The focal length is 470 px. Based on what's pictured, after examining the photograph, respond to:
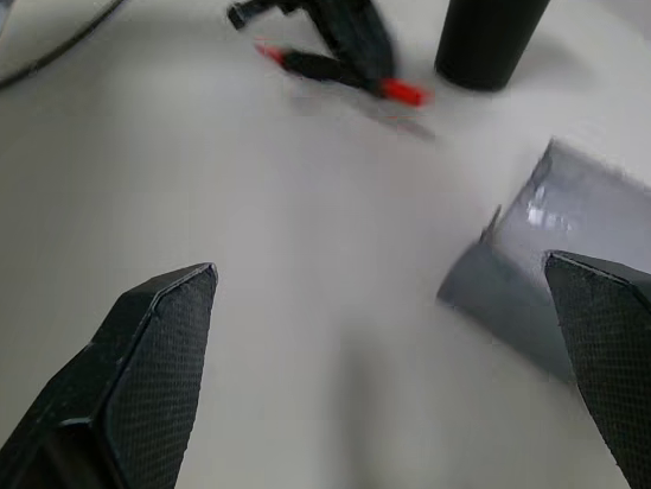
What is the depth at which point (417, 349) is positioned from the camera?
0.199 m

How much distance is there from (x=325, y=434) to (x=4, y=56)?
0.314m

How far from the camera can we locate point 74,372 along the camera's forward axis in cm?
6.1

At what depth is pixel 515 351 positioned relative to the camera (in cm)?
20.3

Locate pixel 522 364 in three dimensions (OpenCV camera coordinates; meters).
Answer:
(0.085, 0.052, 0.199)

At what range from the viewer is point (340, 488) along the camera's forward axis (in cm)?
15.9

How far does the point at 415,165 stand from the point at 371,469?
0.177m

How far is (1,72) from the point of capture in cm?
29.4

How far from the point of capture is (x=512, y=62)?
13.16 inches

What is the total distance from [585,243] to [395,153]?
0.118m

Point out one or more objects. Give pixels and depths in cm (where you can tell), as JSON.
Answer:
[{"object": "cup", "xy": [495, 18], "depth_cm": 30.1}, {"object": "case", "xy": [637, 226]}]

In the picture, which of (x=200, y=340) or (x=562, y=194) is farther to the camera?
(x=562, y=194)

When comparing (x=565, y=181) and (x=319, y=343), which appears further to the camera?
(x=565, y=181)

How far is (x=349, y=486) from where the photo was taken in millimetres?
159

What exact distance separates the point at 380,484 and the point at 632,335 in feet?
0.384

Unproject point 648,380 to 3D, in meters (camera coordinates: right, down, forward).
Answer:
(0.048, 0.020, 0.067)

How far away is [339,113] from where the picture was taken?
307mm

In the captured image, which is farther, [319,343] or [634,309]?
[319,343]
